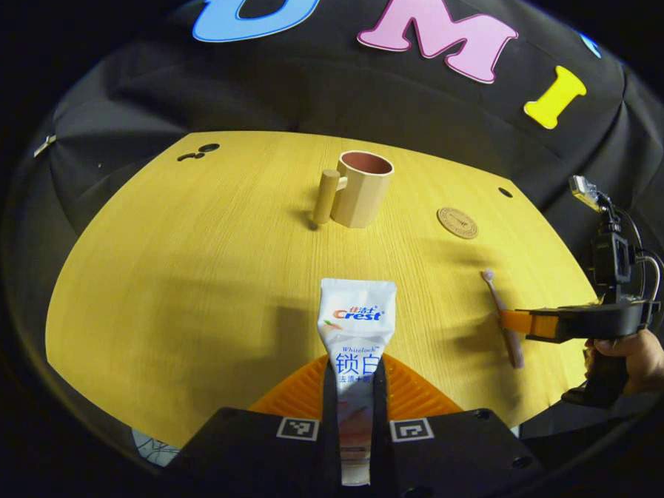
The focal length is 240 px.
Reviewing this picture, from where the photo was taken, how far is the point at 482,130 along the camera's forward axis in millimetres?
480

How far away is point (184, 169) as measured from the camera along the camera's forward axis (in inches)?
15.97

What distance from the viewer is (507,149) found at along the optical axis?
0.52 meters

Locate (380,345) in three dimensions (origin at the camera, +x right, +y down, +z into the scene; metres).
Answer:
(0.027, 0.062, 0.123)

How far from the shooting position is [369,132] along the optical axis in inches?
22.08

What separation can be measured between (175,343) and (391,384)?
0.711 ft

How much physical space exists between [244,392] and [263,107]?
2.132ft

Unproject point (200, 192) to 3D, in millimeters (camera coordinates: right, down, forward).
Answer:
(-233, -113, 360)

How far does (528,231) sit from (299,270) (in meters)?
0.56

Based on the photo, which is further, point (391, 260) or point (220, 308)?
point (391, 260)

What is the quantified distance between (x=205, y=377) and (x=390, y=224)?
1.135ft

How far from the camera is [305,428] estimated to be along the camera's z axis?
61 millimetres

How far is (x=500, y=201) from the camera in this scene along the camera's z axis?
0.52 metres

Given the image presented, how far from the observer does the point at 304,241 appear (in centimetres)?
31.6

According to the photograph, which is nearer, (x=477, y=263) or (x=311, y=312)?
(x=311, y=312)

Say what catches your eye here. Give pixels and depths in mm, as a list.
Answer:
- round coaster [457,223]: 399 mm
- yellow wooden table [195,265]: 261 mm
- beige cup [363,200]: 312 mm
- toothbrush [494,294]: 291 mm
- white toothpaste tube [357,320]: 133 mm

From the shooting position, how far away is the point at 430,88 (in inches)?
15.98

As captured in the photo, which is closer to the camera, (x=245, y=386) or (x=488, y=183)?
(x=245, y=386)
